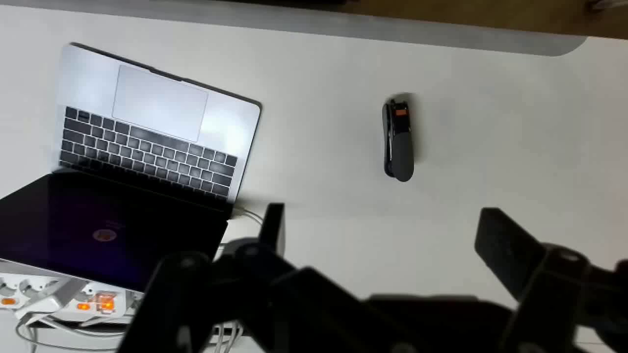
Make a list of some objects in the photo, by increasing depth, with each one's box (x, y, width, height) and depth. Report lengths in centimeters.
- silver laptop: [52, 43, 209, 161]; 56.9 cm
- black stapler: [382, 100, 32, 82]; 57.8 cm
- white power strip: [0, 262, 139, 57]; 62.6 cm

